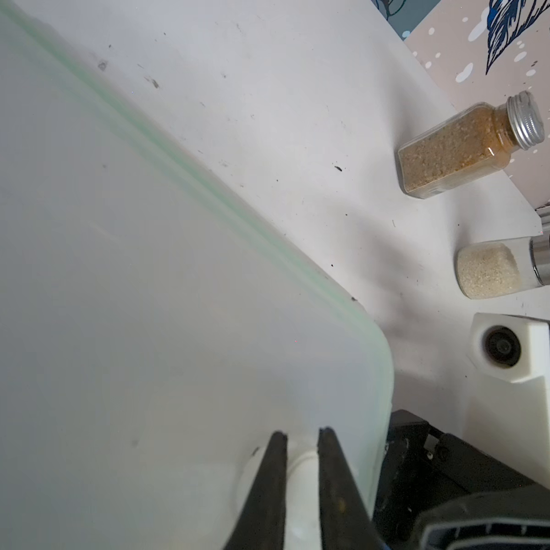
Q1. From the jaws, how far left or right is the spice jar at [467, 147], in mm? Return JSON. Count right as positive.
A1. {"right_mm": 148}

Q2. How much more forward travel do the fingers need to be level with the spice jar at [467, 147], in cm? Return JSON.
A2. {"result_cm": 22.4}

